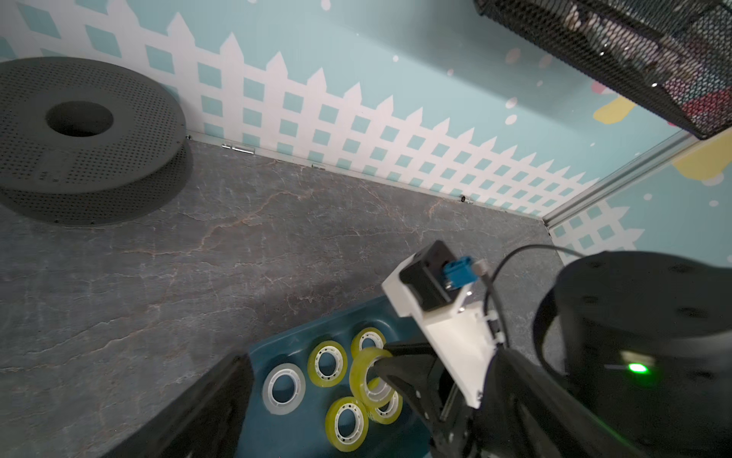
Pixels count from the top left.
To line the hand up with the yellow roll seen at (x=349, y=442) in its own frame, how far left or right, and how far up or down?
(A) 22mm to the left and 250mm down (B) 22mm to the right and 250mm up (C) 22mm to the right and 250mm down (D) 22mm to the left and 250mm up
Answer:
A
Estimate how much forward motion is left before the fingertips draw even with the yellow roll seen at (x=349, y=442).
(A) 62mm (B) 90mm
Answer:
B
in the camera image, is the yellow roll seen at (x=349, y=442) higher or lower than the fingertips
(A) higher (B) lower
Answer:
B
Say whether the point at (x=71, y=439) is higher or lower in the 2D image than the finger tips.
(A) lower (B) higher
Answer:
A
